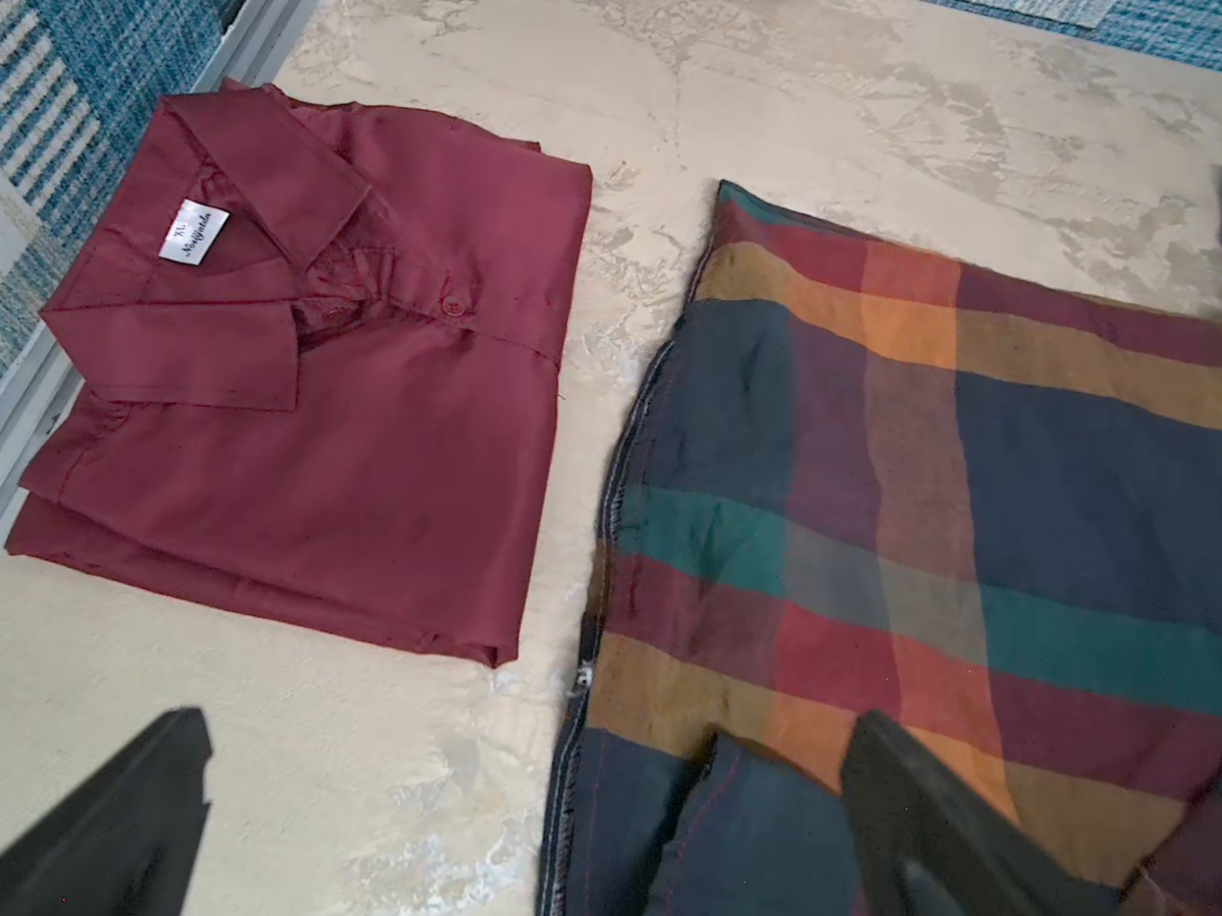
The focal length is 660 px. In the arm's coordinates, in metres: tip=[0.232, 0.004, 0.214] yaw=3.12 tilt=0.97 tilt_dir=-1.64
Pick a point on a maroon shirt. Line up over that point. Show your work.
Maroon shirt: at (296, 458)
Going straight down, the gripper lands at: (483, 757)
Offset right in the picture ≈ -0.087 m
Offset up in the picture ≈ 0.111 m
Picture right, in the arm's axes = (cos(yaw), sin(yaw)) = (cos(3.12), sin(3.12)) = (-1.000, 0.022)
Picture up, in the arm's axes = (-sin(yaw), cos(yaw)) = (-0.022, -1.000)
Move = offset right × picture right + offset up × picture up = -0.087 × (-1.000, 0.022) + 0.111 × (-0.022, -1.000) = (0.085, -0.113) m
New position = tip + move = (0.232, 0.004) + (0.085, -0.113) = (0.317, -0.109) m
Distance to move = √(0.085² + (-0.113)²) = 0.141 m
Lined up to begin with (within 0.02 m)? 0.141 ≥ 0.02, so no
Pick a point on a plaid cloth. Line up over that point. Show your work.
Plaid cloth: at (990, 507)
Going straight down, the gripper lands at: (483, 757)
Offset right in the picture ≈ 0.251 m
Offset up in the picture ≈ 0.099 m
Picture right, in the arm's axes = (cos(yaw), sin(yaw)) = (cos(3.12), sin(3.12)) = (-1.000, 0.022)
Picture up, in the arm's axes = (-sin(yaw), cos(yaw)) = (-0.022, -1.000)
Move = offset right × picture right + offset up × picture up = 0.251 × (-1.000, 0.022) + 0.099 × (-0.022, -1.000) = (-0.253, -0.093) m
New position = tip + move = (0.232, 0.004) + (-0.253, -0.093) = (-0.021, -0.089) m
Distance to move = √((-0.253)² + (-0.093)²) = 0.270 m
Lined up to begin with (within 0.02 m)? 0.270 ≥ 0.02, so no
